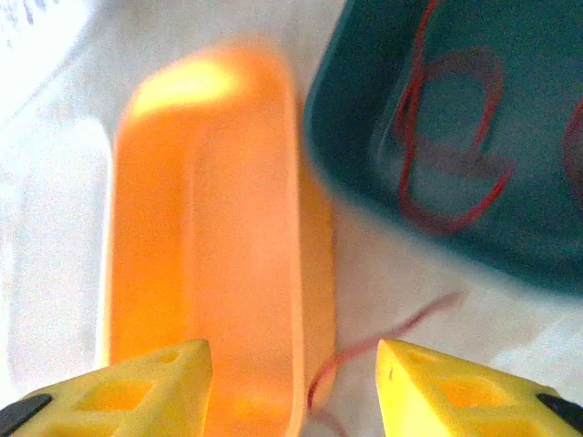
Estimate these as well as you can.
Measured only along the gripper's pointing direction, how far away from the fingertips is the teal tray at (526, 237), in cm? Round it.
Roughly 9 centimeters.
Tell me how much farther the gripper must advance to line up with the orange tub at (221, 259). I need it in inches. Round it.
7 inches more.
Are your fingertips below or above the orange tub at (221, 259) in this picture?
The fingertips appear below the orange tub at (221, 259) in the picture.
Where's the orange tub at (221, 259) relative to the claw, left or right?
Going by the photo, left.
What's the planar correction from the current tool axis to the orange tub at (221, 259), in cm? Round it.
Move the gripper 6 centimeters to the left and 8 centimeters down.
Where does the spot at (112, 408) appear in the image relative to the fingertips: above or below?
In the image, the spot at (112, 408) is below the fingertips.
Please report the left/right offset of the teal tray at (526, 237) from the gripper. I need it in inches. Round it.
Probably 5 inches to the right.
